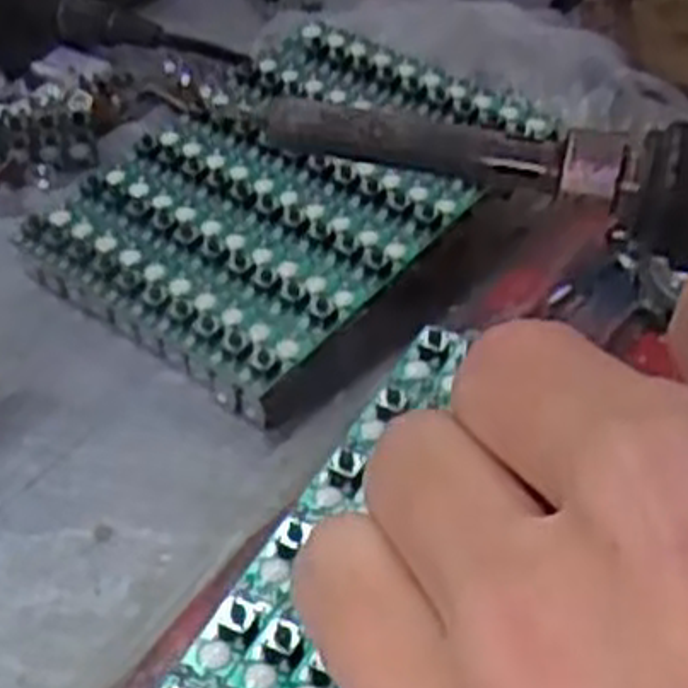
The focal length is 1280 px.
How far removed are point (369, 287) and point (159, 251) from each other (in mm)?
58

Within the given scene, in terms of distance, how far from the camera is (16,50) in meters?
0.428

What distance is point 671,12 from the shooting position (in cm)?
43.4

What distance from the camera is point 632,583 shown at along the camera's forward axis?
114 mm

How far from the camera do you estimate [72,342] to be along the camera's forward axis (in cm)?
34.6

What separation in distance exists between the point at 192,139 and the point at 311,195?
0.045 metres

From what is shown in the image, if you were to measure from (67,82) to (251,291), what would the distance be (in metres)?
0.124

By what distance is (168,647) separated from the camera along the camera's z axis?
0.264 meters

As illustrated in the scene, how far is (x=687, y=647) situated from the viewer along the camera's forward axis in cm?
11.0

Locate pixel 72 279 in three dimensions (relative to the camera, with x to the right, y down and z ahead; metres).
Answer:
(-0.073, -0.017, 0.342)

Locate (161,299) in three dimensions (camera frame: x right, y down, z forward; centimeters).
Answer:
(-4.7, -1.1, 32.8)

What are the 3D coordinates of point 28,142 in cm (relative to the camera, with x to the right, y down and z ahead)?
(-9.5, -6.1, 38.5)

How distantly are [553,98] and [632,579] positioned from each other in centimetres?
28.7

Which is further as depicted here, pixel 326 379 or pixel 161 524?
pixel 326 379

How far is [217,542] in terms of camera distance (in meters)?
0.288

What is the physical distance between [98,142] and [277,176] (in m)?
0.074

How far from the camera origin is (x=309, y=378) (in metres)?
0.330

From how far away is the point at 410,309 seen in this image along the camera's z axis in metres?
0.345

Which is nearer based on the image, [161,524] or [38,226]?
[161,524]

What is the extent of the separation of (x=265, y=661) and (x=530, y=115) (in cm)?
20.6
